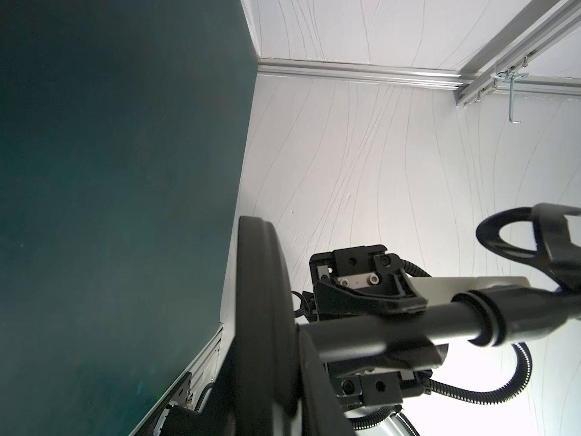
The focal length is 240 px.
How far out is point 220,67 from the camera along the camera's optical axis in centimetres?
42.0

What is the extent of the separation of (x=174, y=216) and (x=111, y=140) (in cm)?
15.1

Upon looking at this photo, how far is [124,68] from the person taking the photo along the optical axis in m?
0.22

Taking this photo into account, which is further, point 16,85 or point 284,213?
point 284,213

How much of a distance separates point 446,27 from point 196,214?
614 mm

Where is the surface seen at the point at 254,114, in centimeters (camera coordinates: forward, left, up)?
(68.0, 10.6, 27.4)

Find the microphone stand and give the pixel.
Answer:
[262, 302]

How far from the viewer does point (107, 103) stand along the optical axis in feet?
0.68

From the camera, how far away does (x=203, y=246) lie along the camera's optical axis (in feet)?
1.55

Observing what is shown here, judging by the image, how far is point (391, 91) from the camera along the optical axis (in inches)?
26.67

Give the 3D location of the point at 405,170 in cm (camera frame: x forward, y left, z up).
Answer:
(67.4, -29.8, 11.7)

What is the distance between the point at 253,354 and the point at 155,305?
340 millimetres

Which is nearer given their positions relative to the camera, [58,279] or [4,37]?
[4,37]

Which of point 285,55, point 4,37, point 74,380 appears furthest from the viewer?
point 285,55

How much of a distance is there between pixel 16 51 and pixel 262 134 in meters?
0.56

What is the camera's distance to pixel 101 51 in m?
0.19

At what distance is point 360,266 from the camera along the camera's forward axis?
204 mm

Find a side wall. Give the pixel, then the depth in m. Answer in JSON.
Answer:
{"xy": [413, 169], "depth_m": 0.673}

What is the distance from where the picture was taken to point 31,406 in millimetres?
181
